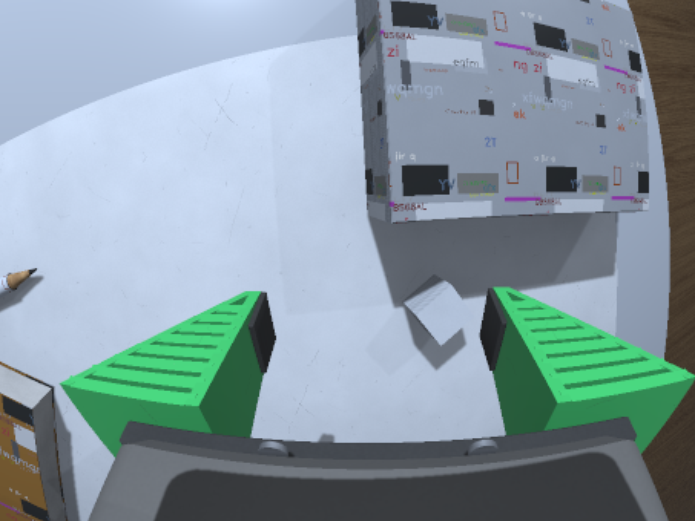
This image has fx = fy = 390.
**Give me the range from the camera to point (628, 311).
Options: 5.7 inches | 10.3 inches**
10.3 inches

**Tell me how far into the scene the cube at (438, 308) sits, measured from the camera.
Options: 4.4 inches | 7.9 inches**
7.9 inches

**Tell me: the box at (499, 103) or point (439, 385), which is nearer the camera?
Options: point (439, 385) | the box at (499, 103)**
the box at (499, 103)

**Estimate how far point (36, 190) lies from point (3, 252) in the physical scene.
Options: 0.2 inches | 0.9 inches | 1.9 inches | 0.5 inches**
1.9 inches

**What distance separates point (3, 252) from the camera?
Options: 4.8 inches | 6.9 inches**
6.9 inches

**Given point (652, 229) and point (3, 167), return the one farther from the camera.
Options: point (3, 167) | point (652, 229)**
point (652, 229)

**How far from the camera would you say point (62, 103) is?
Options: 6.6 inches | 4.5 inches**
6.6 inches

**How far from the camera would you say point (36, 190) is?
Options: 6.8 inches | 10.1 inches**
6.8 inches

